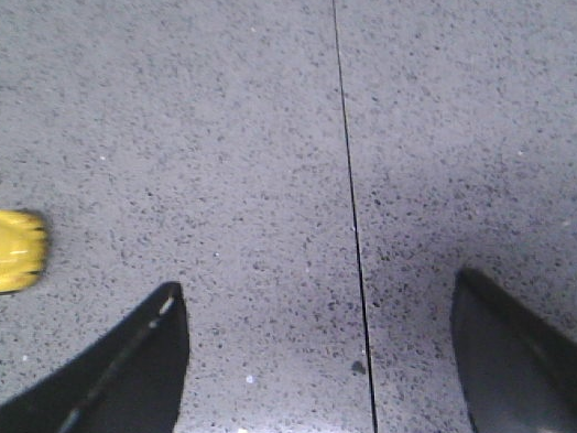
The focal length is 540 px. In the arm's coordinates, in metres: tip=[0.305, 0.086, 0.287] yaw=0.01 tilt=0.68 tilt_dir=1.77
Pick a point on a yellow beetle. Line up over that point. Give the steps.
Yellow beetle: at (6, 240)
Spot straight below the gripper: (381, 331)
Offset right in the image ≈ -0.197 m
Offset up in the image ≈ 0.052 m
Image right, in the arm's axes = (cos(yaw), sin(yaw)) = (cos(0.01), sin(0.01)) = (1.000, 0.010)
Image up, in the arm's axes = (-sin(yaw), cos(yaw)) = (-0.010, 1.000)
Move = offset right × image right + offset up × image up = -0.197 × (1.000, 0.010) + 0.052 × (-0.010, 1.000) = (-0.198, 0.050) m
Goal = tip + move = (0.305, 0.086) + (-0.198, 0.050) = (0.107, 0.136) m
Length of the move = √((-0.198)² + 0.050²) = 0.204 m
Lined up to begin with (within 0.02 m)? 0.204 ≥ 0.02, so no
